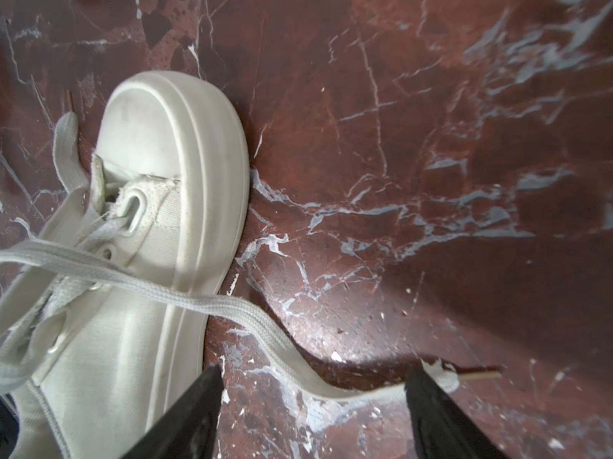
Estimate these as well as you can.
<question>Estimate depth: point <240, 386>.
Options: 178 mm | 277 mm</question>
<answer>178 mm</answer>
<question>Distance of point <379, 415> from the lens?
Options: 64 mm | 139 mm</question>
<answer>139 mm</answer>
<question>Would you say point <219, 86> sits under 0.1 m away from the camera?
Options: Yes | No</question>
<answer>No</answer>
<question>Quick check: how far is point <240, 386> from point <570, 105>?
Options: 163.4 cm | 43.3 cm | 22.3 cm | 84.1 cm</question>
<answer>22.3 cm</answer>
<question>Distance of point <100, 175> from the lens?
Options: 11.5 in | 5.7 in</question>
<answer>5.7 in</answer>
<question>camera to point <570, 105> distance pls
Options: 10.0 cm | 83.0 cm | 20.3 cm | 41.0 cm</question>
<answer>10.0 cm</answer>
